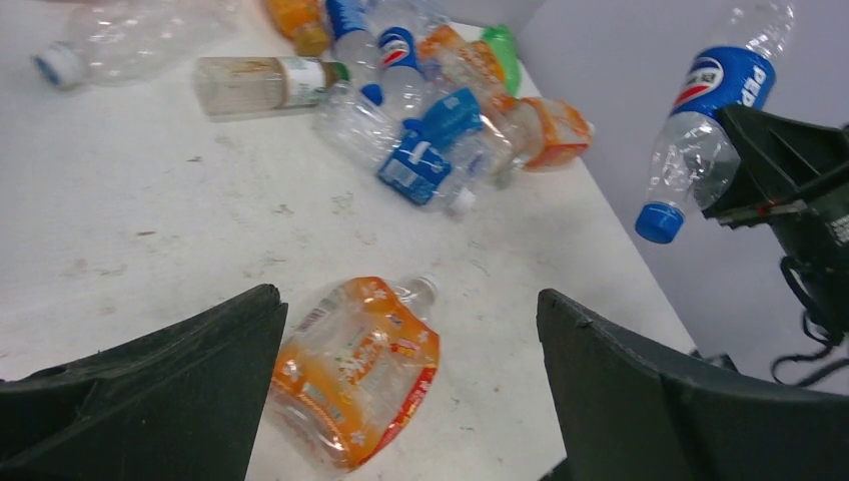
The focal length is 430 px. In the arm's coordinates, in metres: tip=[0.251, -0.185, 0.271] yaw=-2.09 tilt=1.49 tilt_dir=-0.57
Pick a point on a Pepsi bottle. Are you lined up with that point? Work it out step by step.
Pepsi bottle: at (732, 70)
Where the gripper would land if lowered vertically: (250, 425)
Offset right in the picture ~ 0.243 m
Offset up in the picture ~ 0.229 m
Picture right, in the arm's axes = (cos(yaw), sin(yaw)) = (cos(-2.09), sin(-2.09)) = (-0.496, -0.868)
Picture up, in the arm's axes = (-sin(yaw), cos(yaw)) = (0.868, -0.496)
Move = offset right * picture right + offset up * picture up = 0.243 * (-0.496, -0.868) + 0.229 * (0.868, -0.496) = (0.078, -0.325) m
Goal = tip + move = (0.251, -0.185) + (0.078, -0.325) = (0.329, -0.510) m
Distance to move = sqrt(0.078**2 + (-0.325)**2) = 0.334 m
Lined up (within 0.02 m)? 0.334 >= 0.02, so no
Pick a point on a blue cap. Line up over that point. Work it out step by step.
Blue cap: at (662, 217)
Where the gripper would land if lowered vertically: (250, 425)
Offset right in the picture ~ 0.214 m
Offset up in the picture ~ 0.125 m
Picture right, in the arm's axes = (cos(yaw), sin(yaw)) = (cos(-2.09), sin(-2.09)) = (-0.496, -0.868)
Picture up, in the arm's axes = (-sin(yaw), cos(yaw)) = (0.868, -0.496)
Move = offset right * picture right + offset up * picture up = 0.214 * (-0.496, -0.868) + 0.125 * (0.868, -0.496) = (0.002, -0.248) m
Goal = tip + move = (0.251, -0.185) + (0.002, -0.248) = (0.253, -0.433) m
Distance to move = sqrt(0.002**2 + (-0.248)**2) = 0.248 m
Lined up before the move (within 0.02 m)? 0.248 >= 0.02, so no
